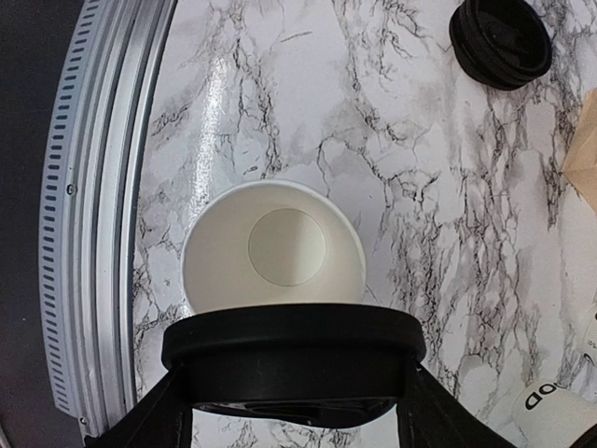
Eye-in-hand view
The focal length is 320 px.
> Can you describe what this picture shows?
A gripper holds a black object near an open white cup on a marble-patterned surface, with a round black lid-like piece and some other items toward the right.
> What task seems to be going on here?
The gripper seems to be bringing a black container to a white cup, perhaps to pour something into it.
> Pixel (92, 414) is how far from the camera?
around 11.1 in
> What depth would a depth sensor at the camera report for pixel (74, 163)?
around 10.5 in
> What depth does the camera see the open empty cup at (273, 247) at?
around 9.9 in
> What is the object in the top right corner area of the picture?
It is a round black piece that looks like a screw-on lid.
